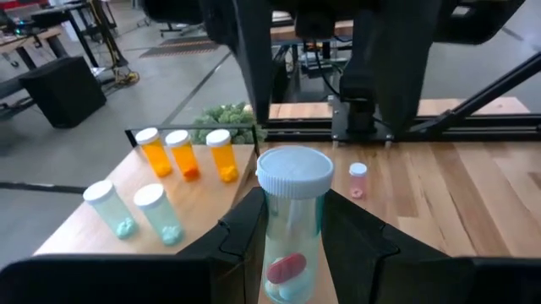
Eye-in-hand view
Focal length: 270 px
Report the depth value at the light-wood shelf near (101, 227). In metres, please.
Somewhere near 0.300 metres.

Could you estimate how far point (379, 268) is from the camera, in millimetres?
Its depth is about 61 millimetres.

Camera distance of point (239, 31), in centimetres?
Close to 9.9 centimetres.

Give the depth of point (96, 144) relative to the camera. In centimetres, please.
Around 243.4 centimetres.

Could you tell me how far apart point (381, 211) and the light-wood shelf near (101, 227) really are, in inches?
15.5 inches or so.

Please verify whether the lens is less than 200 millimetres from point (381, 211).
No.

